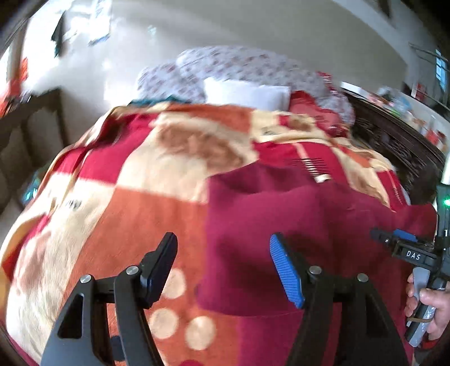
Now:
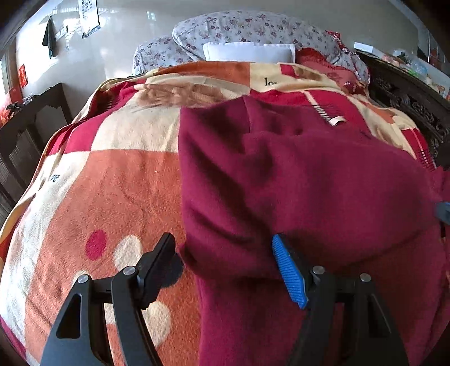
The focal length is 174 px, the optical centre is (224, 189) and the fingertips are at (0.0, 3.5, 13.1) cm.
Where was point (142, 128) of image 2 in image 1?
[173, 177]
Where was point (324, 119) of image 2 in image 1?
[313, 175]
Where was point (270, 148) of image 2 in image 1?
[273, 205]
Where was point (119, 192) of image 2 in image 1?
[155, 233]
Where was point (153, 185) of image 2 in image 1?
[187, 231]
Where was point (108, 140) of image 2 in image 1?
[138, 181]
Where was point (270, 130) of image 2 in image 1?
[273, 190]
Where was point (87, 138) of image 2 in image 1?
[110, 170]
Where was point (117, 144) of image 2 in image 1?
[148, 187]
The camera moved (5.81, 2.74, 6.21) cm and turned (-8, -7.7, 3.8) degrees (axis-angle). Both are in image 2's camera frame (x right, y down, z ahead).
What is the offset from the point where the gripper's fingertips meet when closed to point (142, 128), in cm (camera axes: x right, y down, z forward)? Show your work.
In image 1: (173, 177)
Lens distortion: too large to triangulate
Estimated depth ≈ 19.4 cm
Right of the camera ≈ -10.5 cm
Down from the camera ≈ -7.8 cm
From the fingertips = (right, down, depth) - fingertips = (-10.5, -7.8, 19.4) - (0.0, 3.5, 13.1) = (-10.5, -11.3, 6.3) cm
Is that point where the fingertips would close? no
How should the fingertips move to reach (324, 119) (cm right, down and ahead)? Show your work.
In image 1: (313, 175)
Lens distortion: too large to triangulate
Estimated depth ≈ 20.2 cm
Right of the camera ≈ 14.4 cm
Down from the camera ≈ -10.0 cm
From the fingertips = (right, down, depth) - fingertips = (14.4, -10.0, 20.2) - (0.0, 3.5, 13.1) = (14.4, -13.5, 7.1) cm
Is that point where the fingertips would close? no
